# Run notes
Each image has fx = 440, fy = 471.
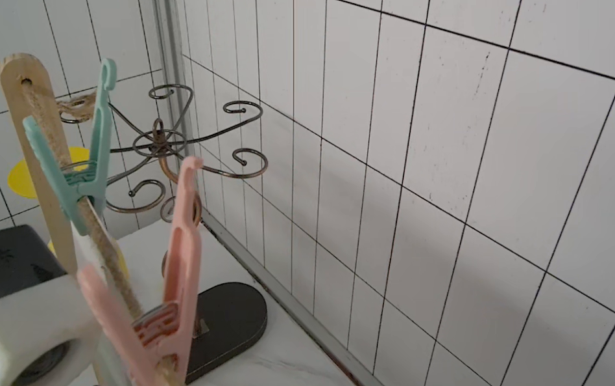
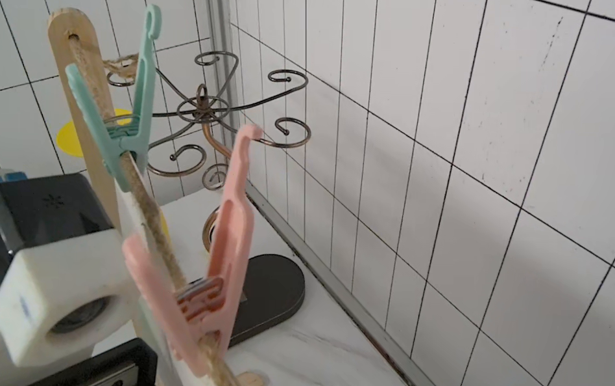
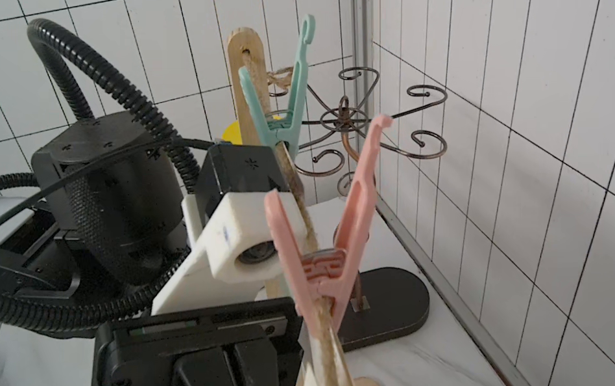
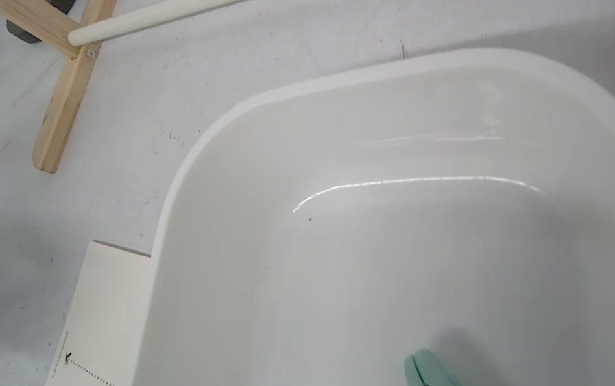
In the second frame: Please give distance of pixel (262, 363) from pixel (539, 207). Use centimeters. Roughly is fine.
About 41 cm apart.
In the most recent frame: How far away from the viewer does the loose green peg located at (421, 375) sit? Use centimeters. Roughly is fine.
The depth is 15 cm.
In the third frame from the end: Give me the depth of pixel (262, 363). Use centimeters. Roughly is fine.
61 cm or so.
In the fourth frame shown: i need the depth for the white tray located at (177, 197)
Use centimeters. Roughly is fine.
18 cm, roughly.
